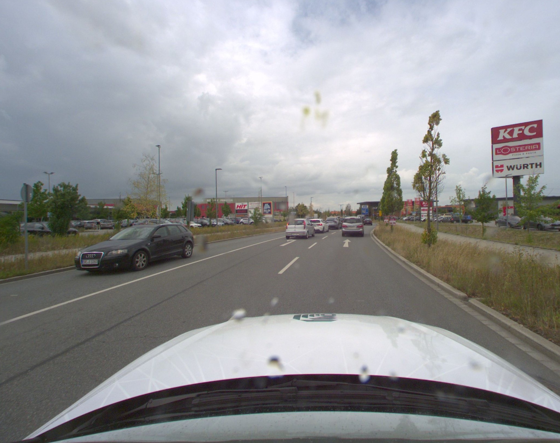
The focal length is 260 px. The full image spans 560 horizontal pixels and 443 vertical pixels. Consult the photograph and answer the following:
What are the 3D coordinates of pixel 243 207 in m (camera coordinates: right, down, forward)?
(-6.68, -2.57, 50.95)

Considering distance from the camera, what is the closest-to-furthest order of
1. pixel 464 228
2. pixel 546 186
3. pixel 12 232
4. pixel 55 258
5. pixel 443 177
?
pixel 443 177, pixel 55 258, pixel 12 232, pixel 546 186, pixel 464 228

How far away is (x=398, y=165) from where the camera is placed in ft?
72.2

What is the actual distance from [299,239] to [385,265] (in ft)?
34.2

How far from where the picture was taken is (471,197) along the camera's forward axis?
2901 centimetres

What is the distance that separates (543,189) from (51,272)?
86.6 feet

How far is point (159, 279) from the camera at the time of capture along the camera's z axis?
715 centimetres

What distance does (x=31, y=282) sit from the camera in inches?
312

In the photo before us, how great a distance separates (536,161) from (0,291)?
228 ft

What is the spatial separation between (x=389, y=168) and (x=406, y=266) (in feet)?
53.7

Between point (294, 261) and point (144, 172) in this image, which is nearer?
point (294, 261)

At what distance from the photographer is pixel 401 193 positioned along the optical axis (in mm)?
21592

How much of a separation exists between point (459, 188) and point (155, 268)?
33.1 m

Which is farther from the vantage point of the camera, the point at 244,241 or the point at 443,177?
the point at 244,241

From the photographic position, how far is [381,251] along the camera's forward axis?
11183 mm

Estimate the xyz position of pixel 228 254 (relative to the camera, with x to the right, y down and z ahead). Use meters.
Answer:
(-2.12, 1.40, 11.54)

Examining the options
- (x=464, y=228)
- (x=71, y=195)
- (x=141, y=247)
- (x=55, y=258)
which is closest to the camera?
(x=141, y=247)

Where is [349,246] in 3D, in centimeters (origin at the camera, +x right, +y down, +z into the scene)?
(376, 131, 1366)

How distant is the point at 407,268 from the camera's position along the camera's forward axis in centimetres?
748

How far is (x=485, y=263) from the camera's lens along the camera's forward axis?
20.4 feet

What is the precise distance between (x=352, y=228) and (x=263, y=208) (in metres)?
30.7

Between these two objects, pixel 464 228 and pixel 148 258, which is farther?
pixel 464 228

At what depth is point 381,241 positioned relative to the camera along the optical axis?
15049mm
